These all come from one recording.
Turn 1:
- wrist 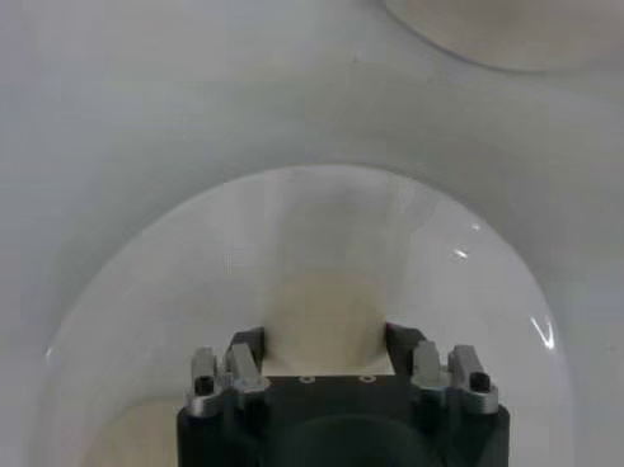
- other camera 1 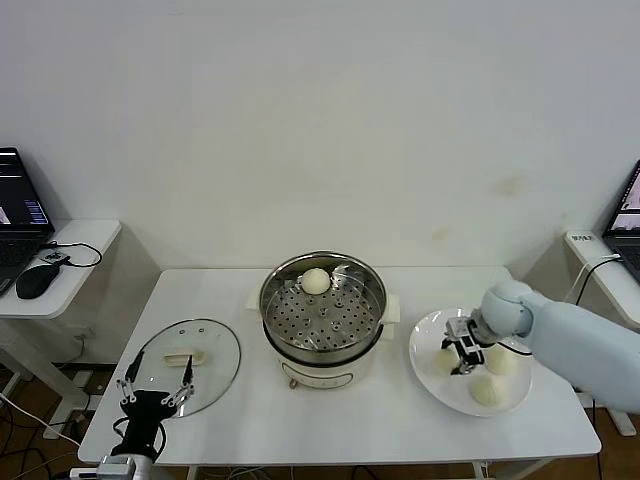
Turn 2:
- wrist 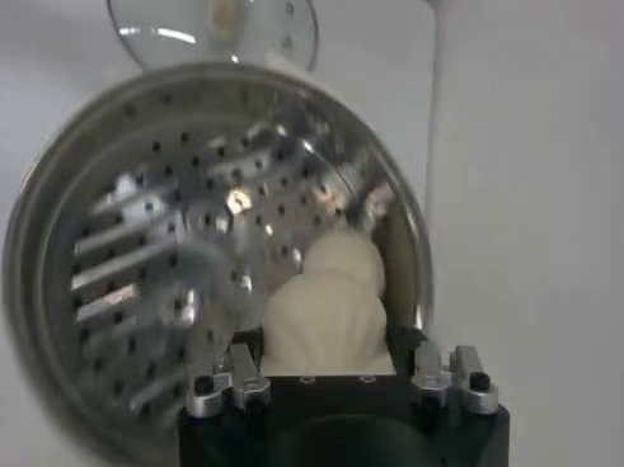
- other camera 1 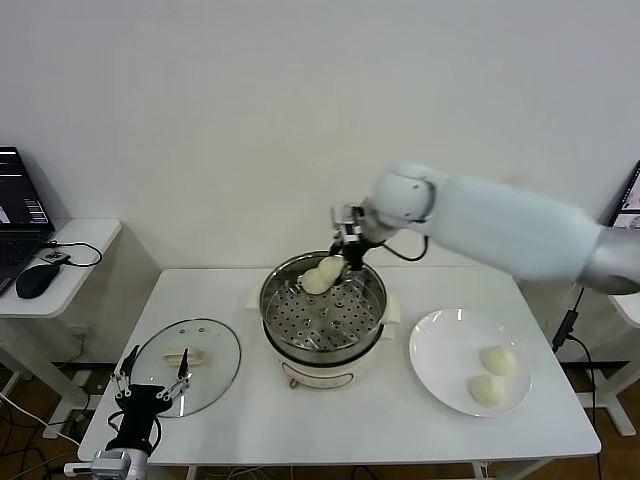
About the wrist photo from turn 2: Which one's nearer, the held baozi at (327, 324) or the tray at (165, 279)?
The held baozi.
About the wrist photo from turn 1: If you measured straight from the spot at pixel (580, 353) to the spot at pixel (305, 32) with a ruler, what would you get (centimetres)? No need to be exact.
About 28 cm, straight-line.
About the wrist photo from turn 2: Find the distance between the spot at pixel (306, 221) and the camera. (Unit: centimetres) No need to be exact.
Roughly 40 cm.
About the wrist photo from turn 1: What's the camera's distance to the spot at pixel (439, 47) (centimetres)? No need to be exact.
I'd estimate 27 cm.
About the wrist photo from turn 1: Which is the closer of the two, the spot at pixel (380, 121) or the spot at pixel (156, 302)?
I'd say the spot at pixel (156, 302).
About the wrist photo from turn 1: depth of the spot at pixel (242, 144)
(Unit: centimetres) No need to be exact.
Around 24 cm.
